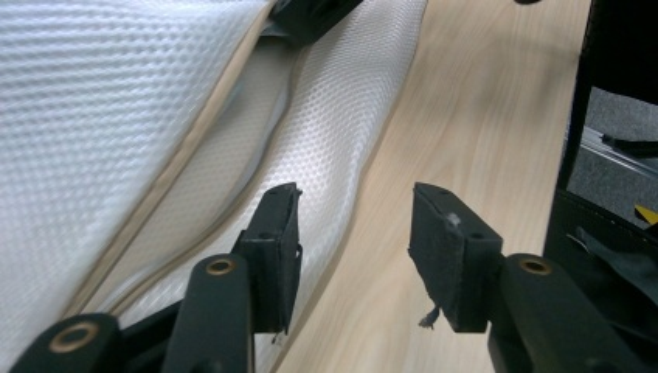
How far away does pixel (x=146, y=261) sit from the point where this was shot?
Relative to the camera, pixel (x=146, y=261) sits at a depth of 0.150 m.

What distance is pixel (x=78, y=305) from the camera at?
In this image, the depth of pixel (x=78, y=305) is roughly 0.136 m.

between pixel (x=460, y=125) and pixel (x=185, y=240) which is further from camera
In terms of distance to the camera, between pixel (x=460, y=125) and pixel (x=185, y=240) the larger belongs to pixel (x=460, y=125).

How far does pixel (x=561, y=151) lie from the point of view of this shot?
Looking through the camera, pixel (x=561, y=151) is about 0.224 m away.

